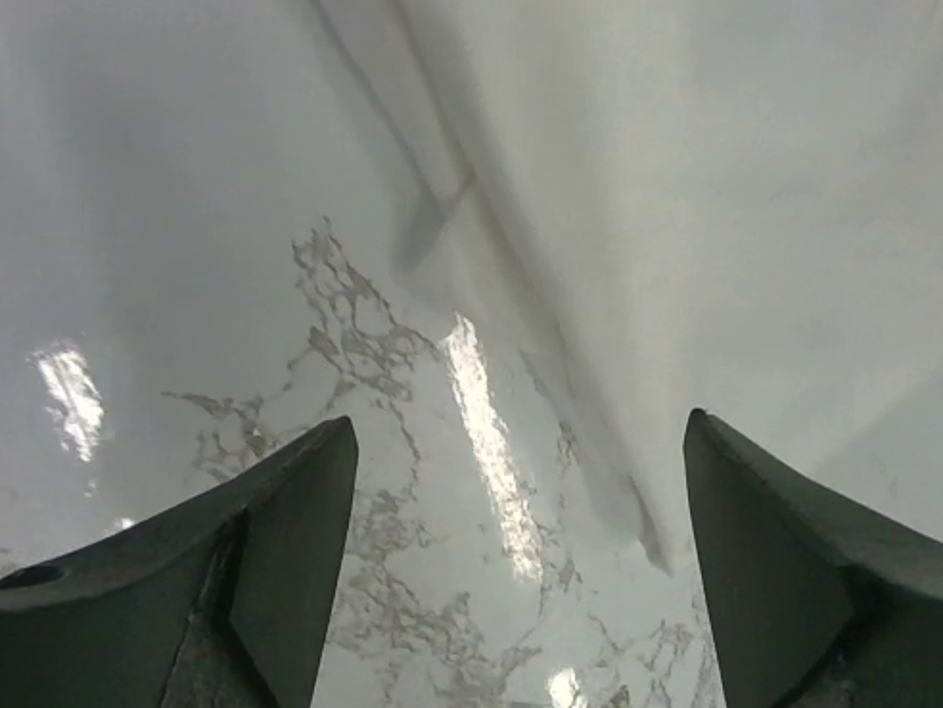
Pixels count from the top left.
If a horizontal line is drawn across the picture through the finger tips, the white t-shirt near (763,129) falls above it.
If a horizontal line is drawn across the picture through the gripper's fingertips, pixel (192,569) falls below it.
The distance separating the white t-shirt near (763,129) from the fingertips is 14.5 cm.
